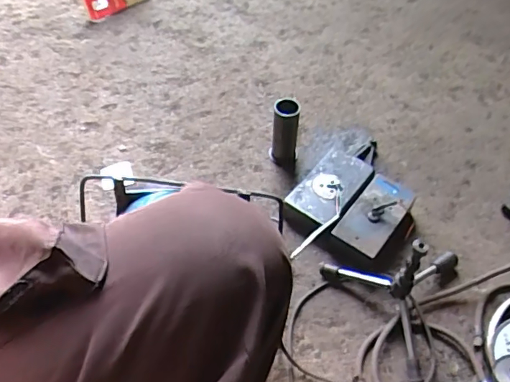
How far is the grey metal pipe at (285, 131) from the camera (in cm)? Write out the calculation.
Edge pixels: (287, 97), (283, 165)
Actual size ≈ 12.9 cm
Size in pixels = √((287 − 283)² + (165 − 97)²) = 68 px
Focal length ≈ 490 px
Depth = focal length × actual size / size in pixels = 490 × 12.9 / 68 = 93.0 cm
